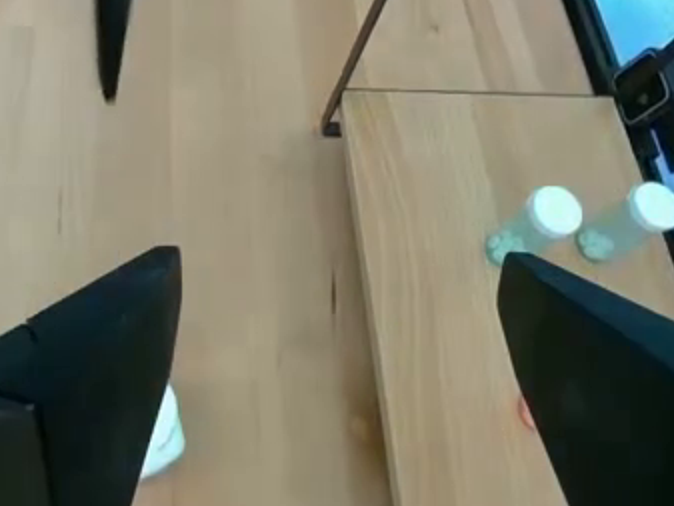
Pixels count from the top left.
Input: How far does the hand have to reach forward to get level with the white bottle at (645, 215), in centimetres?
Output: 20.9 cm
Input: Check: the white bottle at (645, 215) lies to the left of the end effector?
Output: no
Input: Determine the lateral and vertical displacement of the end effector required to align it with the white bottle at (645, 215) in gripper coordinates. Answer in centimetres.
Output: right by 17.6 cm, then down by 8.1 cm
